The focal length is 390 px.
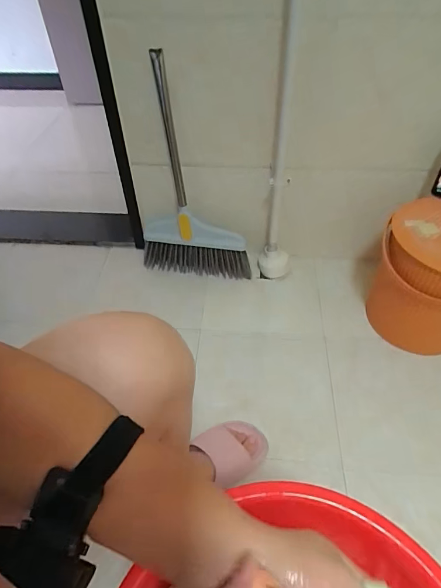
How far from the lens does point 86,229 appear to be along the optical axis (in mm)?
1288

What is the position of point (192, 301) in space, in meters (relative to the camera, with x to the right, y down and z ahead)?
(-0.076, 0.020, 1.047)

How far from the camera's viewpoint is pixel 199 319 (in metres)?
1.012

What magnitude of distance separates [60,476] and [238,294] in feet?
2.719

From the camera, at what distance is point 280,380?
865 millimetres

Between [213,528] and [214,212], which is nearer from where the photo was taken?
[213,528]

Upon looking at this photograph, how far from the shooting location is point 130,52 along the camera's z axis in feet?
3.226

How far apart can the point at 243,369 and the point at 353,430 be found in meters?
0.265

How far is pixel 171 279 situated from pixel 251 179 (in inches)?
13.82

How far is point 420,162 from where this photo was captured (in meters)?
0.902

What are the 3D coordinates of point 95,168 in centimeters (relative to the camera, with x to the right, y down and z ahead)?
(-52.8, -53.1, 164.4)

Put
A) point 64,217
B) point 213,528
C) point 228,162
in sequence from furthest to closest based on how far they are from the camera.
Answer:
point 64,217 > point 228,162 > point 213,528

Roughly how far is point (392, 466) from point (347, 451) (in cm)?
8.3

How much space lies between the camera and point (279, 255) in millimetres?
1037

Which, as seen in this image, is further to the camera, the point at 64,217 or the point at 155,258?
the point at 64,217

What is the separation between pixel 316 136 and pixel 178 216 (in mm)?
374

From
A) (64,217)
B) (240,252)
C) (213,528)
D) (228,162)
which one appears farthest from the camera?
(64,217)

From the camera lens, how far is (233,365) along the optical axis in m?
0.912

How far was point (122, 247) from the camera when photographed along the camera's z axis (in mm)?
1155

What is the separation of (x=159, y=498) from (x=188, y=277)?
0.867 metres

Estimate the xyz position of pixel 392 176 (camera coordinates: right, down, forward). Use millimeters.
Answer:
(412, -282, 930)

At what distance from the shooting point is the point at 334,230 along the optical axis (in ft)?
3.467

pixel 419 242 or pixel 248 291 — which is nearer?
pixel 419 242
